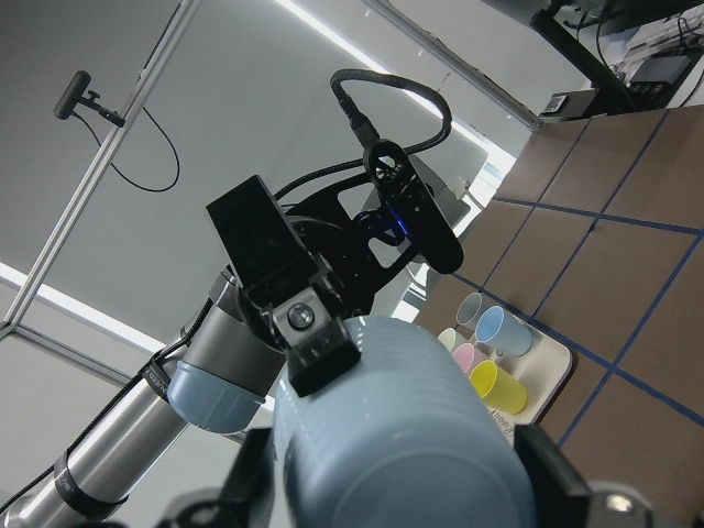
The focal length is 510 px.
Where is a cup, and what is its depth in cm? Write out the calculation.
Location: (497, 387)
Opposite edges: (473, 369), (522, 408)
Size in the image = √((522 − 473)² + (408 − 369)²) = 63 px
Physical size ≈ 10.4 cm
Depth = focal length × physical size ÷ size in the image = 510 × 10.4 ÷ 63 = 84.2 cm
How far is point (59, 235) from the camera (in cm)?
128.1
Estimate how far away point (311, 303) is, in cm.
16.0
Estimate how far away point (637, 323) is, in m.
0.768
